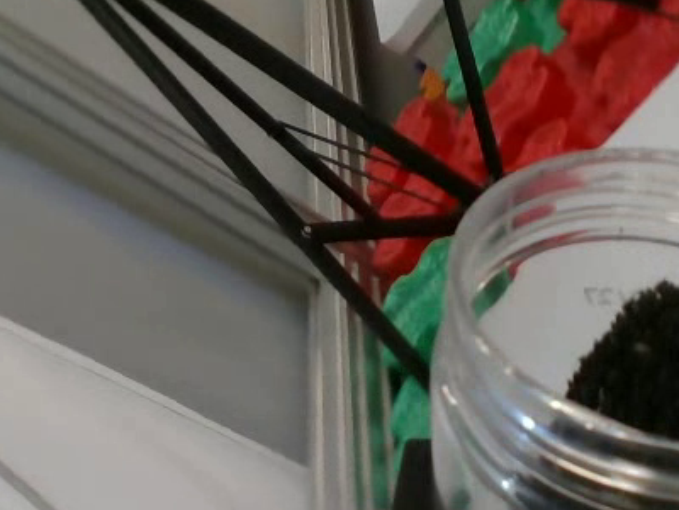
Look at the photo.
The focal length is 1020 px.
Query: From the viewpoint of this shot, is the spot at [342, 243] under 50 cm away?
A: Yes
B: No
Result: B: No
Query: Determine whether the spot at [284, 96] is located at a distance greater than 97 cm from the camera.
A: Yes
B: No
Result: A: Yes
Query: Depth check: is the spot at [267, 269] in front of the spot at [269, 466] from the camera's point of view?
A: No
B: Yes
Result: A: No
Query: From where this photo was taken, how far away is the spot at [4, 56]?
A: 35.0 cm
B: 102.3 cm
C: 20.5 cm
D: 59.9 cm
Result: B: 102.3 cm
